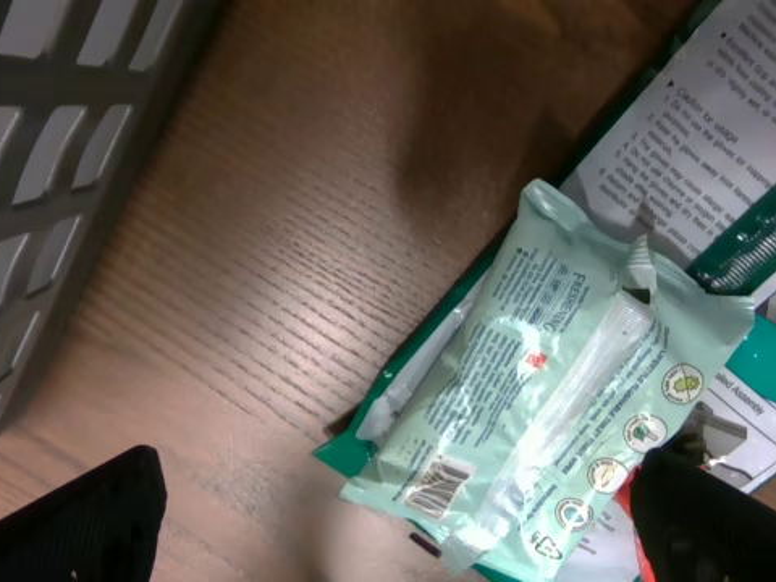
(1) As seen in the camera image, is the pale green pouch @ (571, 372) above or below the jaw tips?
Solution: above
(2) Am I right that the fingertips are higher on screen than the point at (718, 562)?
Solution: yes
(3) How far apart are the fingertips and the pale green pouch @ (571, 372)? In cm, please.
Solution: 8.9 centimetres
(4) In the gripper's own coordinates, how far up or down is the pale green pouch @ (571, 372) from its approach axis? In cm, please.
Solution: down: 2.2 centimetres
